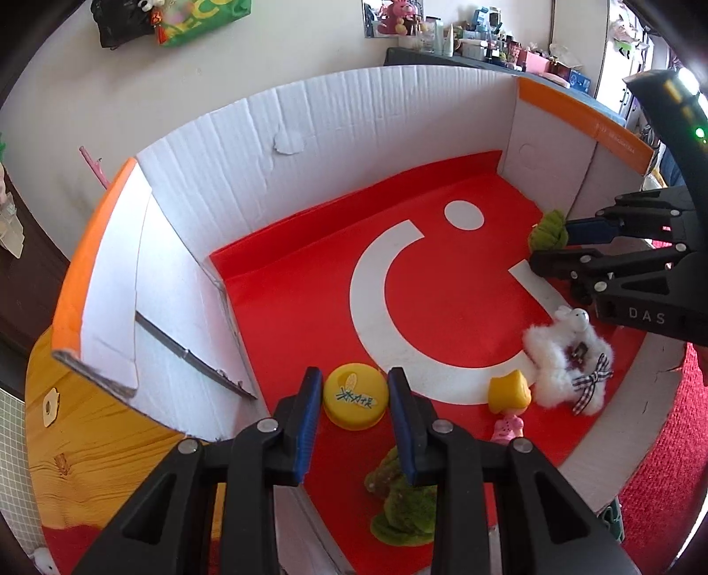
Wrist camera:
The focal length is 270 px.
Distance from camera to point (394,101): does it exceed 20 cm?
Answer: No.
